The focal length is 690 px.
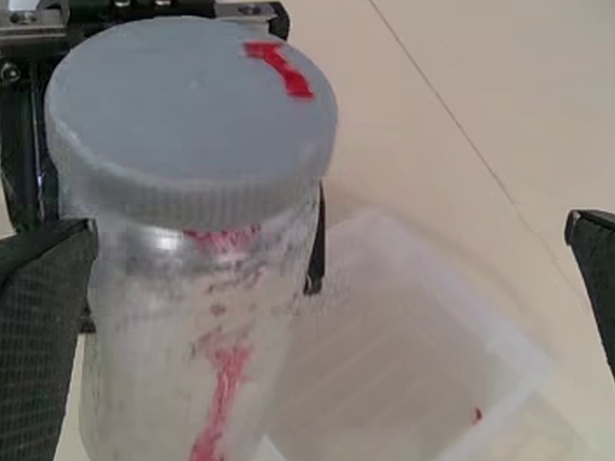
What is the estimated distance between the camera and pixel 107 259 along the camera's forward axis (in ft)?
0.374

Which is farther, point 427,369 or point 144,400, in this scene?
point 427,369

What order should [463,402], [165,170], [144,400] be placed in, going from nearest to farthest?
[165,170] < [144,400] < [463,402]

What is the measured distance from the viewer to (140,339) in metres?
0.125

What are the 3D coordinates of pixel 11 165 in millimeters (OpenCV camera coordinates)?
(-68, -15, 154)

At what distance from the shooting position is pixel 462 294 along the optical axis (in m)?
0.341

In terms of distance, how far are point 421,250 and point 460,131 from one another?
0.115m

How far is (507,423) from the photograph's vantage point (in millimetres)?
314

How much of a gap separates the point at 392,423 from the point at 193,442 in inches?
6.78

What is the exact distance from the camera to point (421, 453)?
0.298 metres

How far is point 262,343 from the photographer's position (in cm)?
13.4

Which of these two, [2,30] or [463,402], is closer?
[2,30]

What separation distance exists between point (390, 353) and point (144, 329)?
21.7 centimetres

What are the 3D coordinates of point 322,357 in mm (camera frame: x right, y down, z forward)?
(7, 56, 318)

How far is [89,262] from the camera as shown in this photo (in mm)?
107

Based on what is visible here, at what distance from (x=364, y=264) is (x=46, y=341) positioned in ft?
0.916

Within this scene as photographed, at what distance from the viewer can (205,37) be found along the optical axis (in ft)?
0.405

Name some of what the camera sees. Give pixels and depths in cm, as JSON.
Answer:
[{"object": "box", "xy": [407, 395], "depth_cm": 31.3}]
